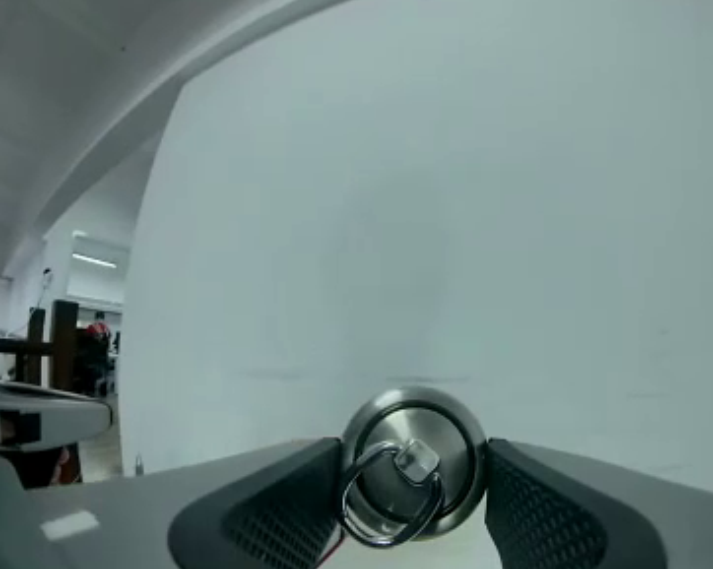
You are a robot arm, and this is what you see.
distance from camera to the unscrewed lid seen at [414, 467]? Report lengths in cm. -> 8.6cm
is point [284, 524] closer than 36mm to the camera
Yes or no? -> no
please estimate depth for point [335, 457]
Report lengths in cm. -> 9.3cm
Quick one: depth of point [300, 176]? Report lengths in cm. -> 62.1cm
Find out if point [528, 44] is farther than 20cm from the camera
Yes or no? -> yes
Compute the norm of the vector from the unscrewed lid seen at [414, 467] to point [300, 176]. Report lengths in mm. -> 623mm
